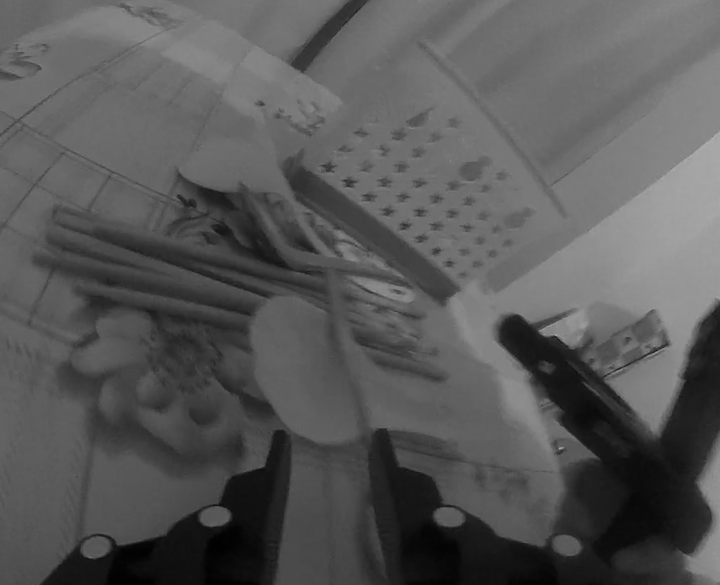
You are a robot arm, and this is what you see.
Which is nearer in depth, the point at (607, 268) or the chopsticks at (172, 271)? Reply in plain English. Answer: For the point at (607, 268) versus the chopsticks at (172, 271), closer to the camera is the chopsticks at (172, 271).
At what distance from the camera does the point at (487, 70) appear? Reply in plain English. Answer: The point at (487, 70) lies at roughly 108.6 centimetres from the camera.
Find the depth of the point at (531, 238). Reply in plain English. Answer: From the lens, the point at (531, 238) is about 29.9 centimetres away.
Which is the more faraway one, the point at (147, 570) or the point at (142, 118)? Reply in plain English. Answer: When the point at (147, 570) and the point at (142, 118) are compared by camera distance, the farther is the point at (142, 118).
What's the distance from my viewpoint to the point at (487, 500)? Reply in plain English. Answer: The z-distance from the camera to the point at (487, 500) is 23.3 centimetres.
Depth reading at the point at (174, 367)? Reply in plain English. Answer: Along the camera's viewing axis, the point at (174, 367) is 12.9 centimetres out.
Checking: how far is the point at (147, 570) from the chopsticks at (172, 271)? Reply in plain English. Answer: From the point at (147, 570) to the chopsticks at (172, 271) it is 12.1 centimetres.
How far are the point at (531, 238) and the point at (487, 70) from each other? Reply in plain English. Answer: The straight-line distance between the point at (531, 238) and the point at (487, 70) is 108.3 centimetres.
